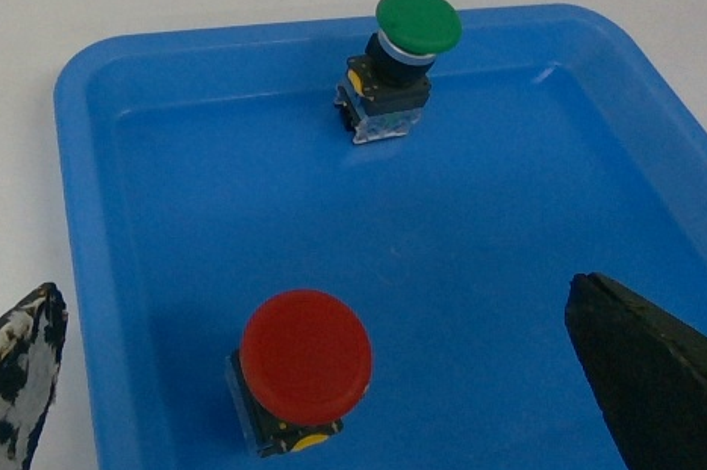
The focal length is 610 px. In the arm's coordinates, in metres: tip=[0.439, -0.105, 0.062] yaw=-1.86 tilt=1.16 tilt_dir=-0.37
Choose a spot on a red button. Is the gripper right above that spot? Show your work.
Red button: at (303, 357)
Spot straight below the gripper: (224, 460)
Offset right in the picture ≈ 0.015 m
Offset up in the picture ≈ 0.016 m
Picture right, in the arm's axes = (cos(yaw), sin(yaw)) = (cos(-1.86), sin(-1.86)) = (-0.285, -0.958)
Picture up, in the arm's axes = (-sin(yaw), cos(yaw)) = (0.958, -0.285)
Move = offset right · picture right + offset up · picture up = 0.015 · (-0.285, -0.958) + 0.016 · (0.958, -0.285) = (0.011, -0.019) m
New position = tip + move = (0.439, -0.105) + (0.011, -0.019) = (0.450, -0.124) m
Length of the move = √(0.011² + (-0.019)²) = 0.022 m
Lined up (within 0.02 m)? 0.022 ≥ 0.02, so no
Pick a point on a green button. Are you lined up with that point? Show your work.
Green button: at (418, 21)
Spot straight below the gripper: (224, 460)
Offset right in the picture ≈ 0.074 m
Offset up in the picture ≈ 0.166 m
Picture right, in the arm's axes = (cos(yaw), sin(yaw)) = (cos(-1.86), sin(-1.86)) = (-0.285, -0.958)
Picture up, in the arm's axes = (-sin(yaw), cos(yaw)) = (0.958, -0.285)
Move = offset right · picture right + offset up · picture up = 0.074 · (-0.285, -0.958) + 0.166 · (0.958, -0.285) = (0.138, -0.118) m
New position = tip + move = (0.439, -0.105) + (0.138, -0.118) = (0.577, -0.223) m
Length of the move = √(0.138² + (-0.118)²) = 0.182 m
Lined up (within 0.02 m)? 0.182 ≥ 0.02, so no
